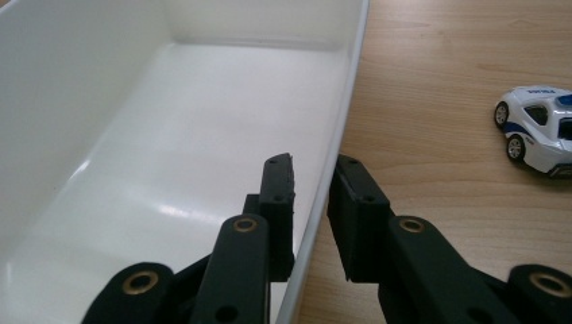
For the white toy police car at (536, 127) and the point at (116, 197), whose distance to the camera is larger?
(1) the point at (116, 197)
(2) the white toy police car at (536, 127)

(1) the point at (116, 197)

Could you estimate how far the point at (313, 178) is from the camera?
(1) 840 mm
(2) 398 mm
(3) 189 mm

(3) 189 mm

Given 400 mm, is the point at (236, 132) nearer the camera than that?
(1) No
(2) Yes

(2) Yes

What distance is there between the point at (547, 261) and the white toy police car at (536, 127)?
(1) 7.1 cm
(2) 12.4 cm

(1) 7.1 cm

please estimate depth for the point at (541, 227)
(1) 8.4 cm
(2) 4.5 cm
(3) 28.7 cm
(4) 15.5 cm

(4) 15.5 cm

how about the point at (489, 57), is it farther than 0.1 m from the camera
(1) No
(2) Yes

(2) Yes

